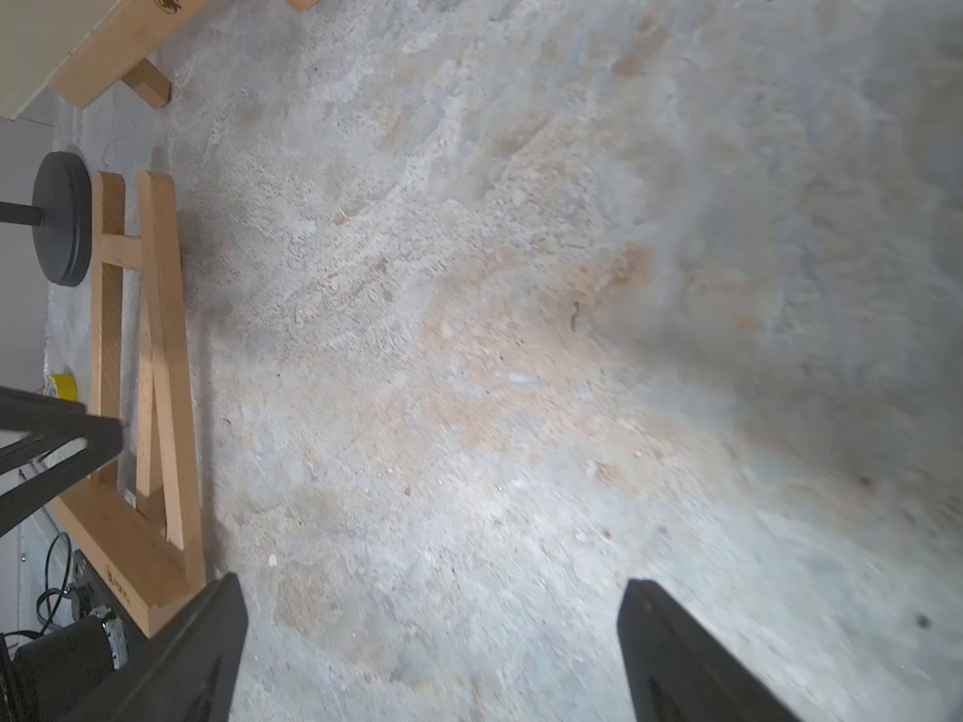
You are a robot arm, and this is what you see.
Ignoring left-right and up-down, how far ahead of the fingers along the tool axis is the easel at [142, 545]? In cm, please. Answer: 16.1 cm
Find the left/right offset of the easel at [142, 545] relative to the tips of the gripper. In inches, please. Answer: Left: 8.1 in
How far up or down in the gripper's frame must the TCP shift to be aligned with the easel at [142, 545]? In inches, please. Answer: Down: 7.1 in
